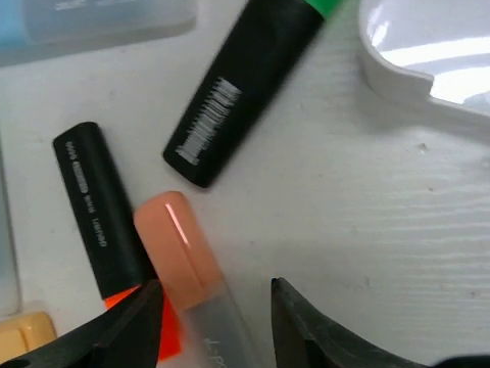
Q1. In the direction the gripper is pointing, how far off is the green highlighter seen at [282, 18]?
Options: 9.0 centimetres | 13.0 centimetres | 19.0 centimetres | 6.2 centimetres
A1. 6.2 centimetres

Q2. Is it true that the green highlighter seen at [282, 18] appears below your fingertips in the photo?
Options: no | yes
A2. no

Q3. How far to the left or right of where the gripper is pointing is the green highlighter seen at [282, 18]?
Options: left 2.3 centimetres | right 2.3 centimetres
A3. right 2.3 centimetres

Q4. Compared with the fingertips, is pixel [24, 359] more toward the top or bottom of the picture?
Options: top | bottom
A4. bottom

